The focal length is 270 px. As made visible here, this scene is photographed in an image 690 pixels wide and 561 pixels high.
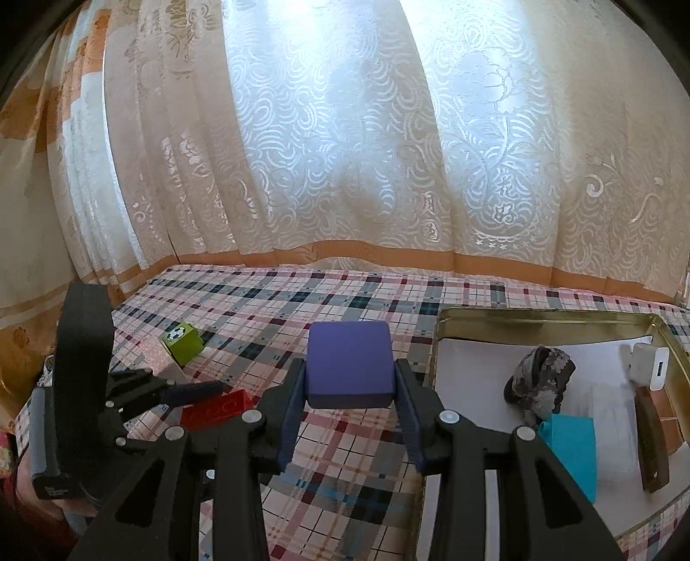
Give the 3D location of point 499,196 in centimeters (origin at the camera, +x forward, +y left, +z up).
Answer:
(26.2, -18.0, 12.0)

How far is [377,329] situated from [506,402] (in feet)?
0.446

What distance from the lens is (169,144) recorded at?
361 millimetres

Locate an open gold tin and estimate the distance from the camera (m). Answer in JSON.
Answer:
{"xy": [538, 313], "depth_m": 0.195}

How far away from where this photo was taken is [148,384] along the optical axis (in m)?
0.158

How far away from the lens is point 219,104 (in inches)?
11.16

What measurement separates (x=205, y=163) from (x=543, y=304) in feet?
1.843

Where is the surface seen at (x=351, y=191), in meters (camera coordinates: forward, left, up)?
(0.350, -0.005, 0.147)

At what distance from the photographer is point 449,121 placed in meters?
0.238

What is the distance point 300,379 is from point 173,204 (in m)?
0.537

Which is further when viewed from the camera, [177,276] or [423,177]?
[177,276]

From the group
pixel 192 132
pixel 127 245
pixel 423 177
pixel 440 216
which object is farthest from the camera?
pixel 127 245

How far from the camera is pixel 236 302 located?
14.37 inches

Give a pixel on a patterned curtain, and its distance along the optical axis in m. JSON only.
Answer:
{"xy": [345, 151], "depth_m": 0.320}

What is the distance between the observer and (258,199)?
1.236 ft

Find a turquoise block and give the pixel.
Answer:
[571,451]

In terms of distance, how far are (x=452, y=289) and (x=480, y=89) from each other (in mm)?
251

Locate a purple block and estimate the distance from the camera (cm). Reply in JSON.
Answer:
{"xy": [349, 365], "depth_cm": 11.1}

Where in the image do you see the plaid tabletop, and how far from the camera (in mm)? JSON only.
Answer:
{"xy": [345, 302], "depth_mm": 330}

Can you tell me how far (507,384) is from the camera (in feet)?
0.584

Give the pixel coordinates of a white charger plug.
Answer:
(649, 362)

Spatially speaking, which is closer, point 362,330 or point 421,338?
point 362,330

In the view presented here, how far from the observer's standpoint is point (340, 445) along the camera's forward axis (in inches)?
6.83
